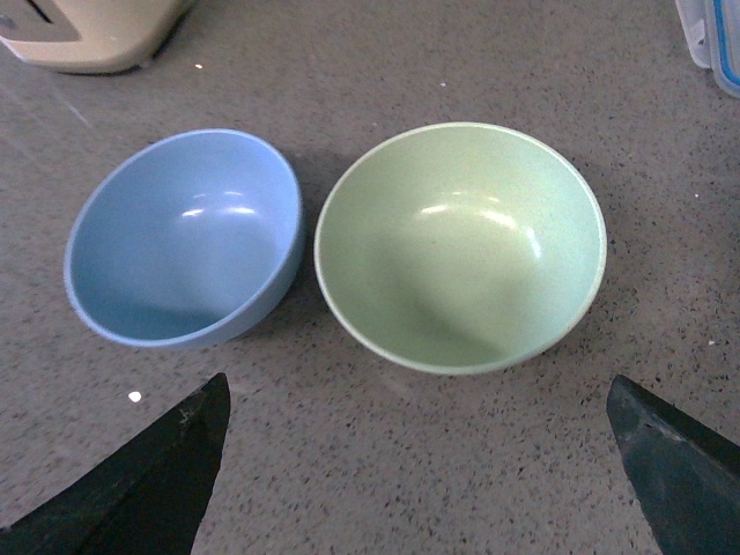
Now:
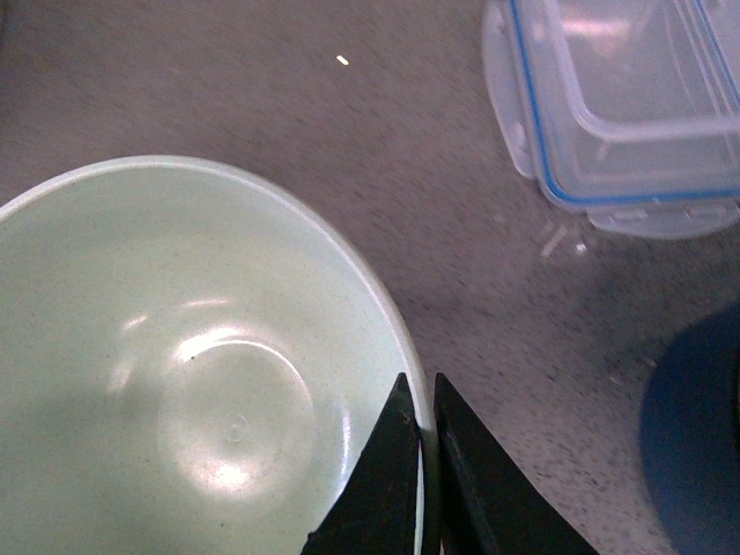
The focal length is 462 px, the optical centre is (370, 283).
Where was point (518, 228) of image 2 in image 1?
[685, 111]
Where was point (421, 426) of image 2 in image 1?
on the gripper
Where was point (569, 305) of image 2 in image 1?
[730, 176]
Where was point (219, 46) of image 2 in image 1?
out of view
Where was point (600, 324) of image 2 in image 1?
out of view
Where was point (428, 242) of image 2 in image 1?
[594, 116]
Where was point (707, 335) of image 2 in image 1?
out of view
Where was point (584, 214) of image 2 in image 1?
out of view
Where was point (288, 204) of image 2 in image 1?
moved
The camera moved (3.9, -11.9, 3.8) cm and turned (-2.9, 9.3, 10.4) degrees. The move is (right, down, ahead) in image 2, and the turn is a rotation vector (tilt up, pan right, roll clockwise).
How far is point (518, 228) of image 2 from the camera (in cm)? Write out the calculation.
In image 1: (685, 111)
Lens distortion: small
Corrected for the turn = (685, 111) rotated by (2.9, -9.3, -10.4) degrees = (557, 55)
Disparity in y = 55 - 228 = -173 px
Pixels from centre = 55 - 283 = -228 px
Depth = (focal length × move down - pixels from centre × move ahead) / disparity = (462 × (-11.9) - (-228) × 3.8) / (-173) = (-5497.8 - (-866.4)) / (-173) = -4631.4 / (-173) = 26.8 cm
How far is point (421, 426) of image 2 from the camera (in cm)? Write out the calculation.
In image 1: it moves with the camera, so can't triangulate
Depth ≈ 8.3 cm
